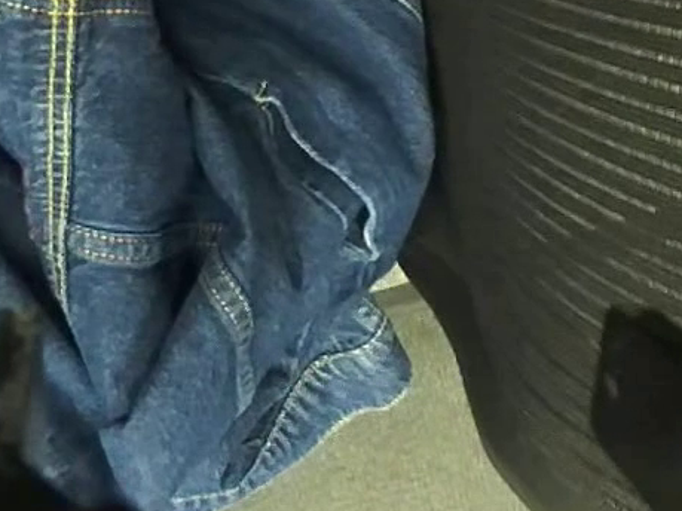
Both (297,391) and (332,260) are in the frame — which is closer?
(332,260)

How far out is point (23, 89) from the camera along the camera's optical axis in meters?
0.406

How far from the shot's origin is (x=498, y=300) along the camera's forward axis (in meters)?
0.525

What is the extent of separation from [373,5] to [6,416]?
425 millimetres

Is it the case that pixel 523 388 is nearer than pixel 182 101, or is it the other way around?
pixel 182 101

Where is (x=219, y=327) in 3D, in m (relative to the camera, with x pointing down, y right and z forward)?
(0.030, -0.050, 0.452)

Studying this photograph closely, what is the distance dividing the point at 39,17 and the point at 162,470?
0.640 feet

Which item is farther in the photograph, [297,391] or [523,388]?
[297,391]

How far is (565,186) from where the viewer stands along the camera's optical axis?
45.0 centimetres

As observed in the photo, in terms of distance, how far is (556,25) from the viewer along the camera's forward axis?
430 mm

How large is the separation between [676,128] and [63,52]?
213 millimetres

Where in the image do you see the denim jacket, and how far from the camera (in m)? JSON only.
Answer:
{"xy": [43, 103], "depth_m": 0.407}

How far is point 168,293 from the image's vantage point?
454 mm

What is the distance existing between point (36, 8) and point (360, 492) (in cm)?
96.9

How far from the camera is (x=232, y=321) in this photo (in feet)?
1.485

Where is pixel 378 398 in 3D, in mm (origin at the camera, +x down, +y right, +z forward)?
(84, 19, 663)

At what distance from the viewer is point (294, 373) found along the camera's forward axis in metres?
0.645

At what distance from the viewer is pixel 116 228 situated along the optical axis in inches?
17.07
